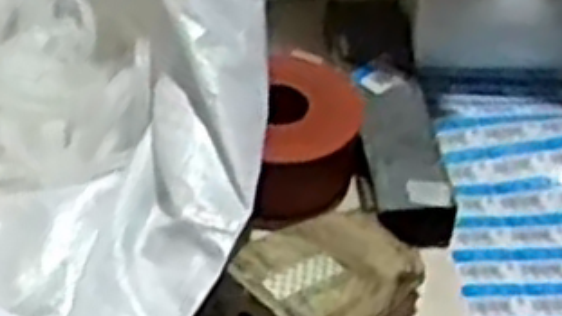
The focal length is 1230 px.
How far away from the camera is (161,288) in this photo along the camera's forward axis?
0.607 meters

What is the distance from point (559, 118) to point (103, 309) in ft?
1.085

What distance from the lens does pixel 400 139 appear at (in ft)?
2.377

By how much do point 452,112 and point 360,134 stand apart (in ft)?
0.270

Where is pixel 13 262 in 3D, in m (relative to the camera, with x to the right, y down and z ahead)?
(-0.137, 0.054, 0.628)

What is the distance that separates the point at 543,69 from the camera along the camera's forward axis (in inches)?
31.57

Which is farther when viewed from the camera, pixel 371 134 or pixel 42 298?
pixel 371 134

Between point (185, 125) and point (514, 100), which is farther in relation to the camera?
point (514, 100)

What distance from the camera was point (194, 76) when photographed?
64.9cm

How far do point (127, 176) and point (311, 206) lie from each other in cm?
11.9

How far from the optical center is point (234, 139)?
63.1 centimetres

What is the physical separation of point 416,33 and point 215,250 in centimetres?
25.0

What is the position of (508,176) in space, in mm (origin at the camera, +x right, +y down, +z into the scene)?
(136, 11, 740)

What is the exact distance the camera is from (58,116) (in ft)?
2.241

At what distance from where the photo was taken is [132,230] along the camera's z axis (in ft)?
2.070

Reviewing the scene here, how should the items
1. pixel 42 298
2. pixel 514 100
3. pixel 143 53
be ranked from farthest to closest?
pixel 514 100
pixel 143 53
pixel 42 298

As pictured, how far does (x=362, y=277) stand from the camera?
63.0 cm

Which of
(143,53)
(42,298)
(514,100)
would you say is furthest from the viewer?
(514,100)

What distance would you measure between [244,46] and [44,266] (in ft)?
0.505

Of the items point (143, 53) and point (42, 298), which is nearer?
point (42, 298)

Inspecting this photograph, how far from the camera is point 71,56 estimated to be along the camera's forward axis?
728 mm

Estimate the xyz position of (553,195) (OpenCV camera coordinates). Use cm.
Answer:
(16.1, 2.2, 72.8)

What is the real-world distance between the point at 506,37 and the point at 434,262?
7.21 inches
